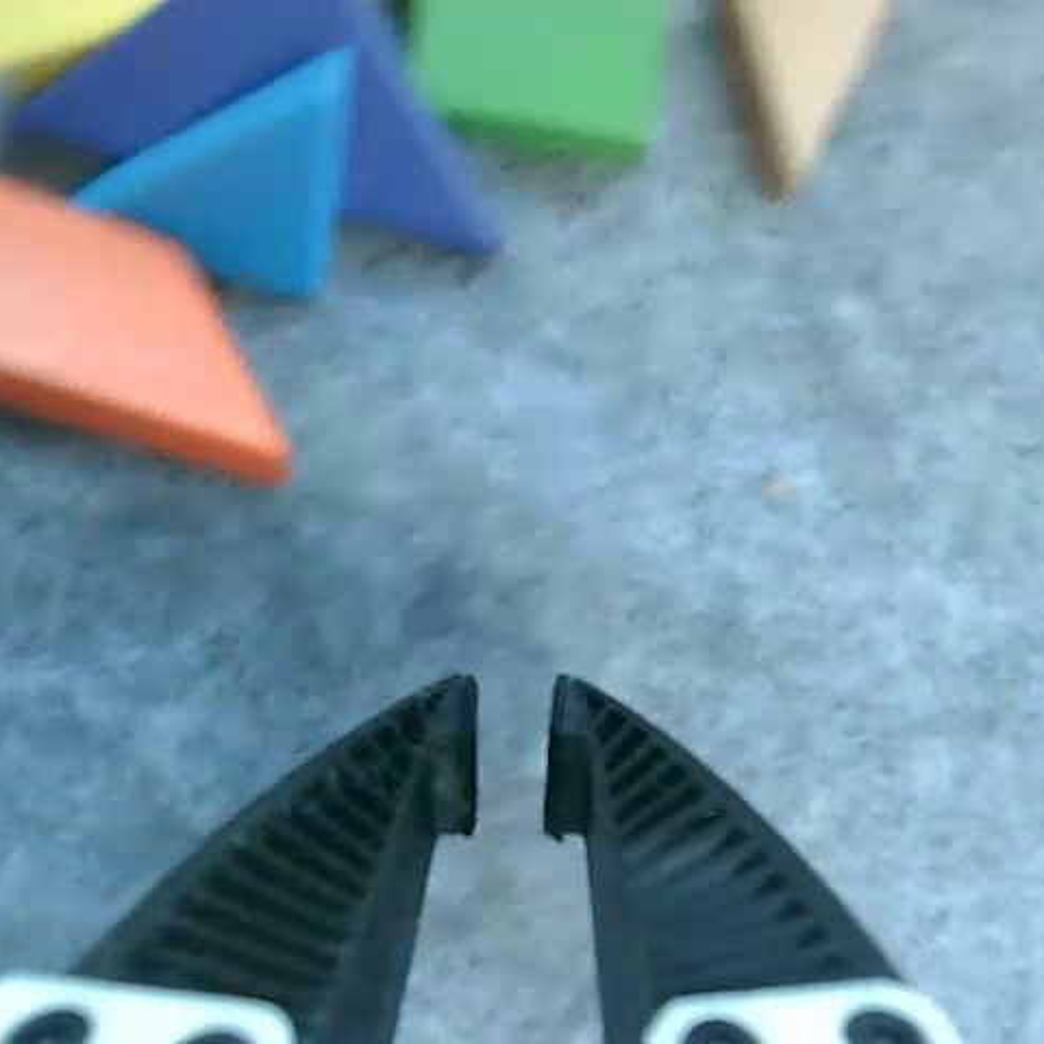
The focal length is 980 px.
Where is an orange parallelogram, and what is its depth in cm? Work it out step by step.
Location: (51, 307)
Endpoints: (19, 409), (82, 215)
Span in pixels = sqrt((82 - 19)^2 + (409 - 215)^2) = 204 px
Actual span ≈ 2.5 cm
Depth = focal length * actual span / span in pixels = 980 * 2.5 / 204 = 12.0 cm
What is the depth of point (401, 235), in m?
0.14
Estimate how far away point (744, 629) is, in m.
0.14
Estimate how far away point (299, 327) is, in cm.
13.1
